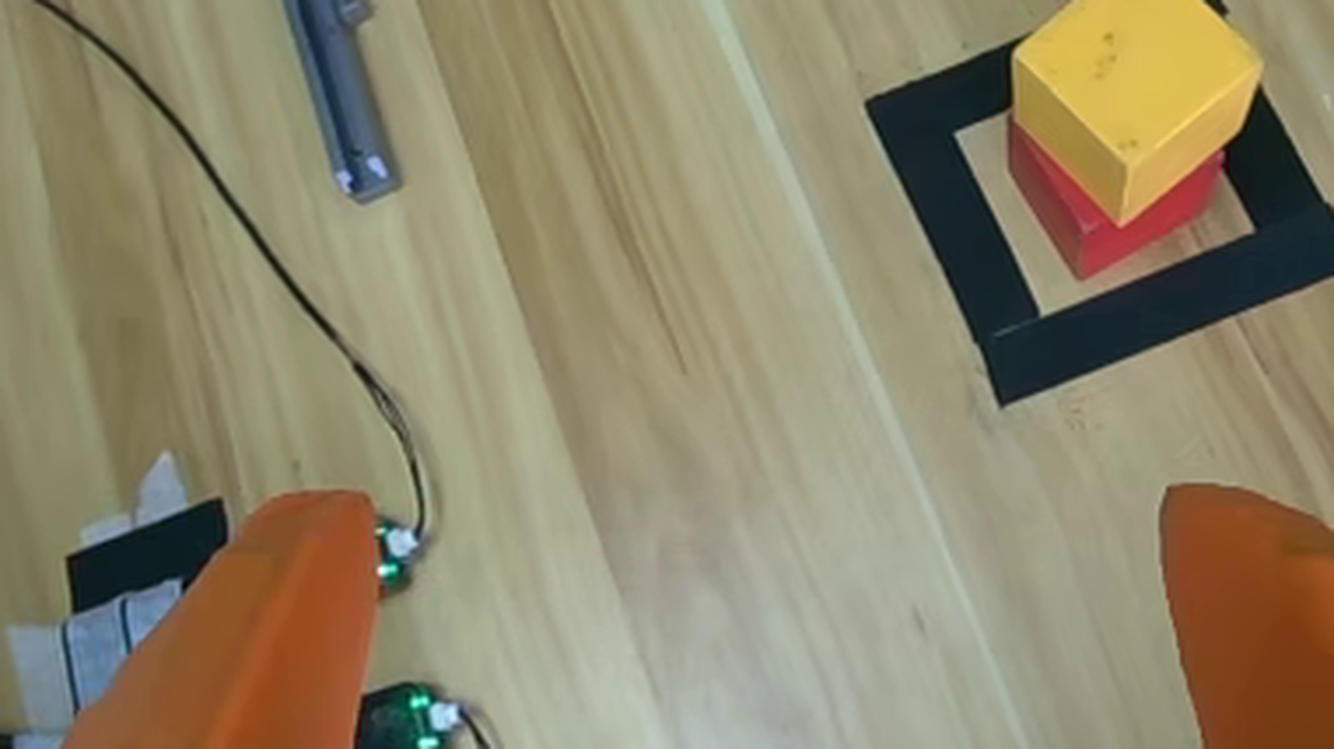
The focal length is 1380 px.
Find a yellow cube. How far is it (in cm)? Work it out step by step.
Pixel: (1132, 82)
Endpoints: (1055, 160), (1209, 12)
Size in the image = √((1209 - 1055)² + (160 - 12)²) = 214 px
Physical size ≈ 4.7 cm
Distance = focal length · physical size / size in the image = 1380 · 4.7 / 214 = 30.3 cm
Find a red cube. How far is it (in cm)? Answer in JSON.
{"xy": [1080, 229], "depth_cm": 35.0}
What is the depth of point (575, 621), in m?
0.393
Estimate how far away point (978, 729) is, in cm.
36.5
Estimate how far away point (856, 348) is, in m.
0.393
